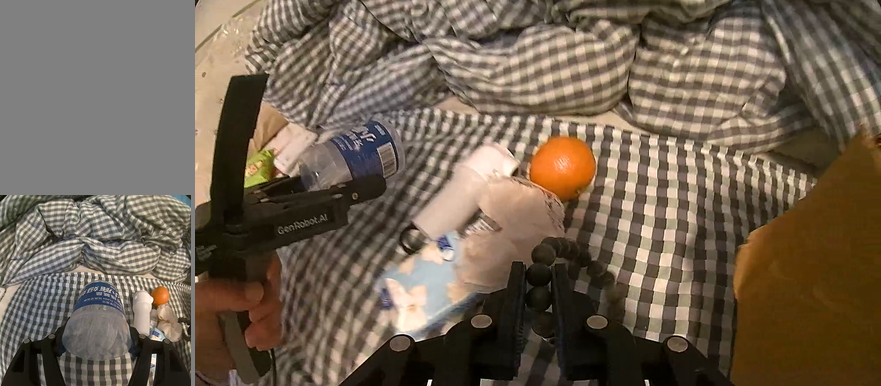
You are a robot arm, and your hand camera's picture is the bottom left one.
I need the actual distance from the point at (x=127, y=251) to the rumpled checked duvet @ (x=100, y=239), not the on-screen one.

8.5 centimeters

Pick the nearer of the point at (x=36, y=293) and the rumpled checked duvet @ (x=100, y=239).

The point at (x=36, y=293)

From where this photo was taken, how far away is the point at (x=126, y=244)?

23.3 centimeters

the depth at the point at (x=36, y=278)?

22.5 centimeters

